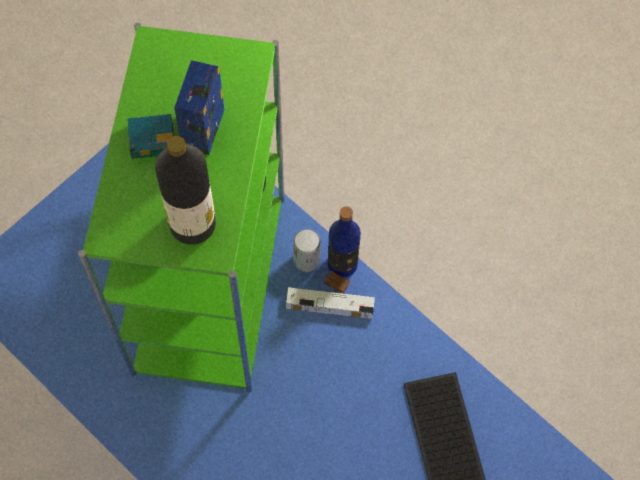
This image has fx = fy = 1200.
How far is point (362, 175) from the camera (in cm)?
415.3
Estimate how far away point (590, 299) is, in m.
3.974
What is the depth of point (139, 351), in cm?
290.3
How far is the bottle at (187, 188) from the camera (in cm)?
207.5
